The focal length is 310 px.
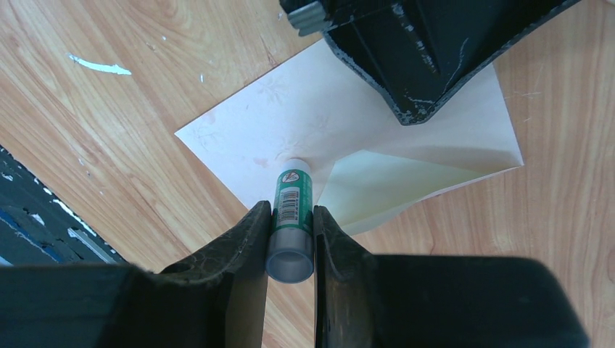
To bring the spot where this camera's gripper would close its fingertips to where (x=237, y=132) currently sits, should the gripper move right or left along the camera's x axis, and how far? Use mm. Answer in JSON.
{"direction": "left", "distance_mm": 32}

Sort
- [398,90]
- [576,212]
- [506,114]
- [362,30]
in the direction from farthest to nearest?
[576,212] > [506,114] > [398,90] > [362,30]

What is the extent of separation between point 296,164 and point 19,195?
224 mm

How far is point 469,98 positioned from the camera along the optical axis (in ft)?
0.493

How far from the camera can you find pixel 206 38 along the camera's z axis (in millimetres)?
150

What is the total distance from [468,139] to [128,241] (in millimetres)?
260

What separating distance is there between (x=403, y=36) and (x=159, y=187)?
0.182 m

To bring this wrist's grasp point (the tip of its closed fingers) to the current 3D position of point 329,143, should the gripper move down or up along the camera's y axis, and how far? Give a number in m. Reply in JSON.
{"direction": "up", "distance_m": 0.034}

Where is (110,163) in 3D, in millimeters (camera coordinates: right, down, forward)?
(-129, -6, 206)

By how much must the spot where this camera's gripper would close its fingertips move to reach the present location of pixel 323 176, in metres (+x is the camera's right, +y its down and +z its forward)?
(0.017, -0.015, 0.040)

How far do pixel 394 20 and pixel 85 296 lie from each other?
10.3 centimetres

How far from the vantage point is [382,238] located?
8.52 inches

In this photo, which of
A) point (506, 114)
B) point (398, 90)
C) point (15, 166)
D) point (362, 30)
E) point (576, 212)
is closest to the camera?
point (362, 30)

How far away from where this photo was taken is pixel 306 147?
0.179 metres

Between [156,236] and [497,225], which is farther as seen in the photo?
[156,236]

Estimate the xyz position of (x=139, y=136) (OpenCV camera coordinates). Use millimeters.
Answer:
(-101, -22, 190)

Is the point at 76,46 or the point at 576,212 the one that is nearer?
the point at 76,46

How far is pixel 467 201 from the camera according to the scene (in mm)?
188

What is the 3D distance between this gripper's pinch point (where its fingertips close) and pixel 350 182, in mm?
54

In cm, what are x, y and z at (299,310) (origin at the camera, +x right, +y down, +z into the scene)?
(-0.5, 12.8, 28.6)

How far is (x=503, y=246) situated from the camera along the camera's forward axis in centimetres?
20.6

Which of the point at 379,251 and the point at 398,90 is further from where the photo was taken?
the point at 379,251

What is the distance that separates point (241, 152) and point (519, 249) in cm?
19.3

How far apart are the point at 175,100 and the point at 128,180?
80mm

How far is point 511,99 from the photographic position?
0.149 meters

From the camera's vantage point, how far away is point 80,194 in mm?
228

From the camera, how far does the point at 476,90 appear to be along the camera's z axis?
5.82 inches
